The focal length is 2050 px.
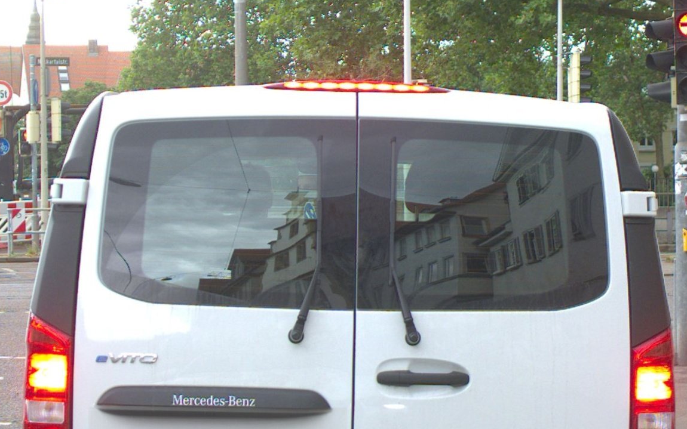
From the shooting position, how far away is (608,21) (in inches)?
1925

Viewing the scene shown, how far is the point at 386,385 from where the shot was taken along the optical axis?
214 inches

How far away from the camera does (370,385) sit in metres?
5.41

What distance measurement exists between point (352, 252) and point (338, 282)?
90mm

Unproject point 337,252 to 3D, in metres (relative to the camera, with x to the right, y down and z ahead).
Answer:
(-0.01, 0.10, 5.43)

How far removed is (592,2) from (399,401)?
149ft

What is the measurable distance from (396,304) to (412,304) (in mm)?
57

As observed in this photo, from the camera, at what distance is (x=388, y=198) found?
548 cm

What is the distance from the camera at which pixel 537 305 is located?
17.8 ft

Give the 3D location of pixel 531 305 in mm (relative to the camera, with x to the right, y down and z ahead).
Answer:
(506, 243, 5510)

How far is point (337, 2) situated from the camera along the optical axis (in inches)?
1869

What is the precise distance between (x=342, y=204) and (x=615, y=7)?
4401cm

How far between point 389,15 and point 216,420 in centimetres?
4332

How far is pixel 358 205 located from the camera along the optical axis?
543 centimetres

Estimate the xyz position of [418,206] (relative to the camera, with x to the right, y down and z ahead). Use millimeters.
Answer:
(199, -23, 5427)

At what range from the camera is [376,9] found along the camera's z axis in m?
48.5

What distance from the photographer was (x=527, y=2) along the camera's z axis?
50.6m
